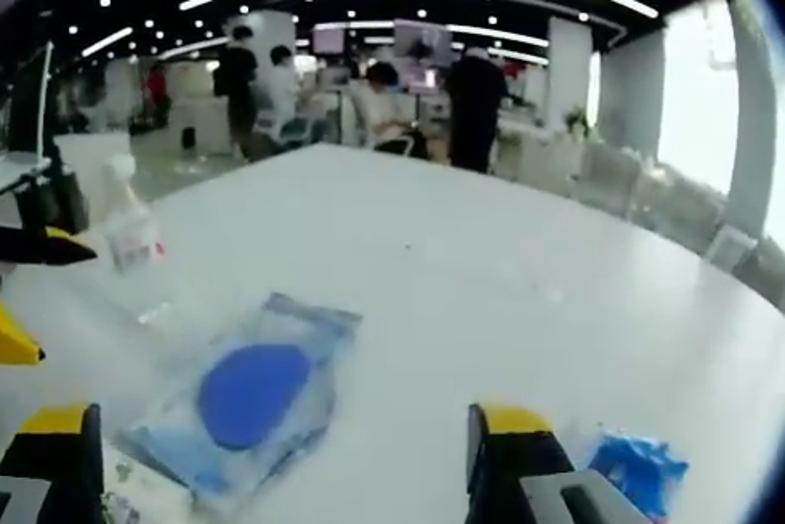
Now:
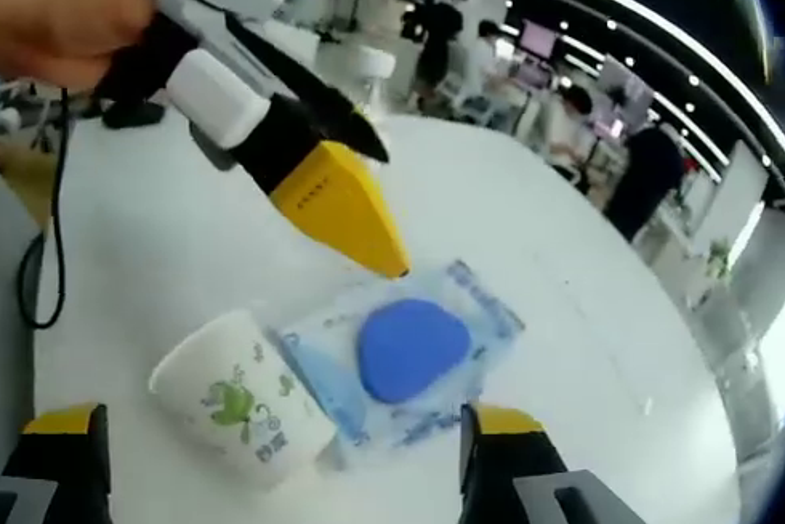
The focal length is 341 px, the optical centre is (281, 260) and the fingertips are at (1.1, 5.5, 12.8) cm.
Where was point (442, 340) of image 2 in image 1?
[279, 370]
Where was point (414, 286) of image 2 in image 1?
[234, 337]
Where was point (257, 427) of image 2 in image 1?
[114, 510]
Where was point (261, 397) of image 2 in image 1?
[107, 487]
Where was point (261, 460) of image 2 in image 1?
out of view
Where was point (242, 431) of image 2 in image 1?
[108, 517]
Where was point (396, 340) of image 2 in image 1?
[233, 392]
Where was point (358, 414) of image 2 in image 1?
[216, 469]
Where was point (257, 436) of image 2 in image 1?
[118, 517]
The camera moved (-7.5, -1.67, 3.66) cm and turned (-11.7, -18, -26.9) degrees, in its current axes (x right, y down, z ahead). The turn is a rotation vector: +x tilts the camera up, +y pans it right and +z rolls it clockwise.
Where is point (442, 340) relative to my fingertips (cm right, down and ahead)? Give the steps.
Same point in image 1: (279, 370)
Lens distortion: too large to triangulate
Depth ~ 24.5 cm
Right of the camera ~ 12.9 cm
Down from the camera ~ 6.4 cm
From the fingertips = (right, down, depth) - fingertips = (12.9, 6.4, 24.5) - (1.1, 5.5, 12.8) = (11.8, 0.9, 11.7) cm
Would the fingertips close on that exact spot? no
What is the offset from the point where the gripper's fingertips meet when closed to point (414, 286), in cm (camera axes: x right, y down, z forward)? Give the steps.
Same point in image 1: (234, 337)
Lens distortion: too large to triangulate
Depth ~ 28.5 cm
Right of the camera ~ 11.7 cm
Down from the camera ~ 2.3 cm
From the fingertips = (right, down, depth) - fingertips = (11.7, 2.3, 28.5) - (1.1, 5.5, 12.8) = (10.6, -3.2, 15.7) cm
Would the fingertips close on that exact spot? no
